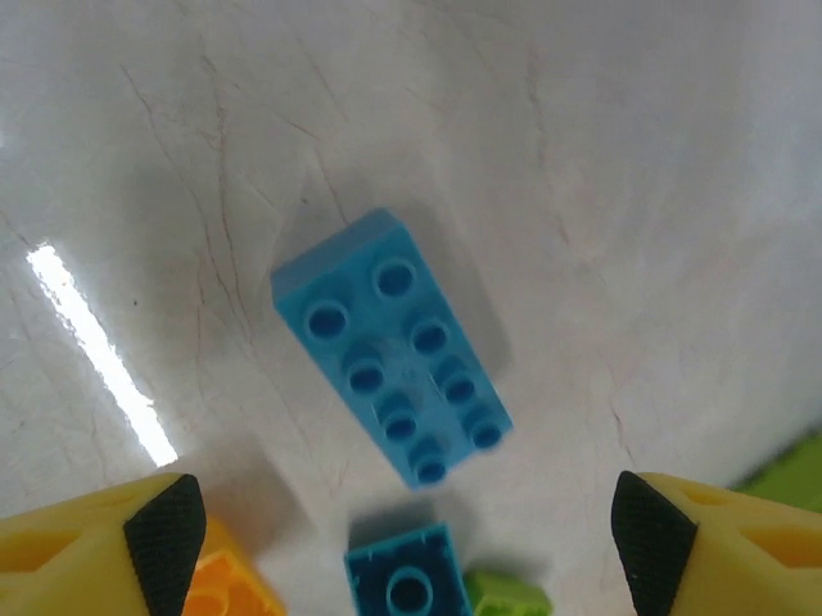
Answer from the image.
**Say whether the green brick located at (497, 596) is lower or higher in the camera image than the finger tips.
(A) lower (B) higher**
A

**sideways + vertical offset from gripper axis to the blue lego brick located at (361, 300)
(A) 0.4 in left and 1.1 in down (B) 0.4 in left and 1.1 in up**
B

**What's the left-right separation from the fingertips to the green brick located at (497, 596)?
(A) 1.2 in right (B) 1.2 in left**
A

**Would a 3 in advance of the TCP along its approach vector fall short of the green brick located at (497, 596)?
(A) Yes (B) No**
B

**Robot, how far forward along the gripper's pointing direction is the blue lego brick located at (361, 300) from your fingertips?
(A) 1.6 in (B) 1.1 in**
B

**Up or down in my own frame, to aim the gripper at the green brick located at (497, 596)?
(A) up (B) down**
B

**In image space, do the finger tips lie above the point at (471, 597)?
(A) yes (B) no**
A

